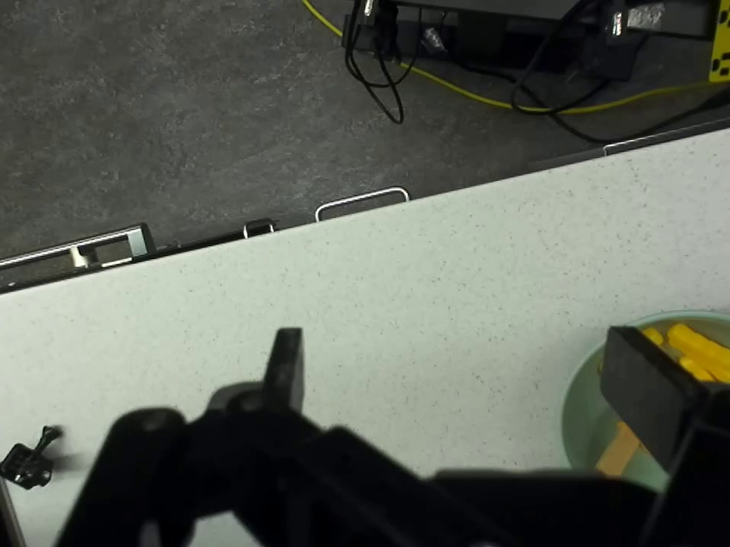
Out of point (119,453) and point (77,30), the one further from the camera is point (77,30).
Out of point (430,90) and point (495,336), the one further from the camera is point (430,90).
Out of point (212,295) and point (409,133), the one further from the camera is point (409,133).
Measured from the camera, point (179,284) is 547 mm away.
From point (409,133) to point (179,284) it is 975 mm.
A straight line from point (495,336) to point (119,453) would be 433 mm long.
